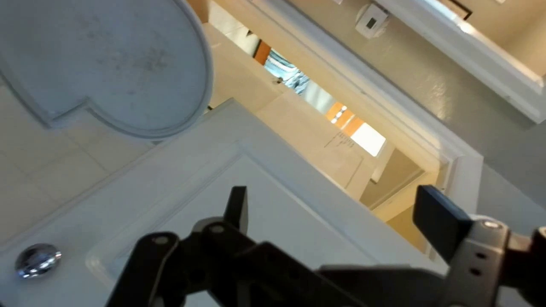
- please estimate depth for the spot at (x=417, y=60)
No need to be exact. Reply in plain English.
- 1.4 m, roughly.
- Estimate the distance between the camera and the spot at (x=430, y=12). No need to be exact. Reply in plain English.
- 1.3 m from the camera.
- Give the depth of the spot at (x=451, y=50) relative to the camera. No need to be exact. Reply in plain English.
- Depth: 1.3 m.
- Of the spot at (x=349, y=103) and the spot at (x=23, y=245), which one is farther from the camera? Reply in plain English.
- I think the spot at (x=349, y=103).
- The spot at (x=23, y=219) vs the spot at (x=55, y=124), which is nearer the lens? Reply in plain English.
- The spot at (x=55, y=124) sits closer.
